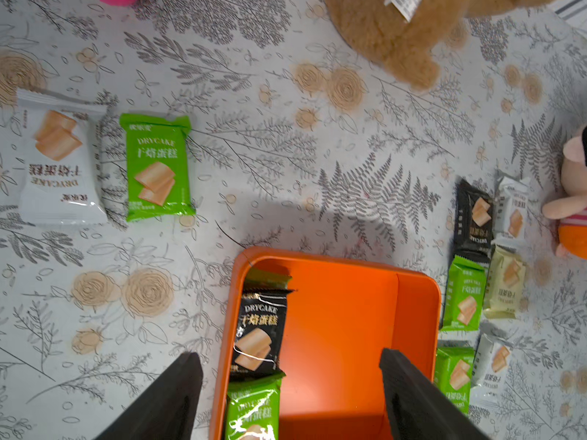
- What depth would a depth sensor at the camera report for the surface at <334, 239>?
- About 265 millimeters.
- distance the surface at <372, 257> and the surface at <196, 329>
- About 194 millimeters.
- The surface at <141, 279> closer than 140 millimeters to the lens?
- No.
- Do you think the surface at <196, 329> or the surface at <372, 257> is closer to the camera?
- The surface at <196, 329>.
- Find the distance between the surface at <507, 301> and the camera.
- About 326 millimeters.
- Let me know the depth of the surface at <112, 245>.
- About 202 millimeters.
